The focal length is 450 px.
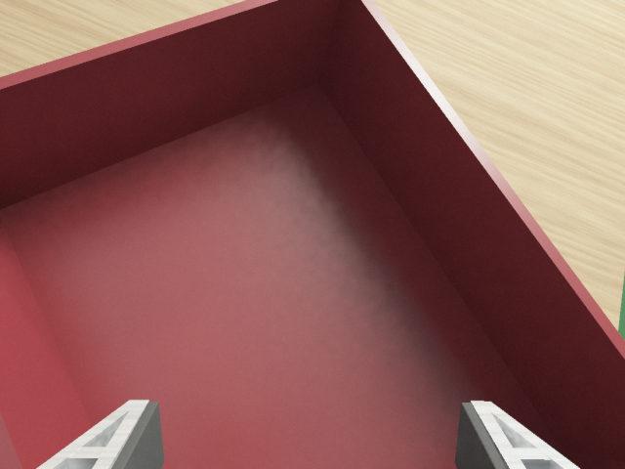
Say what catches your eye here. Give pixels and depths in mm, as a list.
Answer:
- bin [279, 256]: 246 mm

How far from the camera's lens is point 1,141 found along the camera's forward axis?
19.1 cm

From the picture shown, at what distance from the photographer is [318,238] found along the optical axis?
253 millimetres

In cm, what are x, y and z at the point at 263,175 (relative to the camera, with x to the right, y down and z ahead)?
(-2.9, -3.4, 26.1)

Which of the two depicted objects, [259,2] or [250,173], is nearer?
[259,2]

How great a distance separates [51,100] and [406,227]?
0.189 m

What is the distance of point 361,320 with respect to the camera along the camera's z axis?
0.241m

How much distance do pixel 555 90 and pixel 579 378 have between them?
0.711 ft

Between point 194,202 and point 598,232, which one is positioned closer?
point 194,202

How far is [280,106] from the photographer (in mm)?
279

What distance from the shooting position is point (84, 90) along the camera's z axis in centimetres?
19.1

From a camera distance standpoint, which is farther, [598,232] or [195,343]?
[598,232]

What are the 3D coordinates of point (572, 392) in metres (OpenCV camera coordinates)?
(0.120, 0.073, 0.208)

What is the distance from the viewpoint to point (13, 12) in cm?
27.4

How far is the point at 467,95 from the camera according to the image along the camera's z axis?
31.0 centimetres

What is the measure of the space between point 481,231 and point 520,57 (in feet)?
0.618

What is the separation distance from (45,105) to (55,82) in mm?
13

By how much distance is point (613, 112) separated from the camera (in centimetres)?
32.6
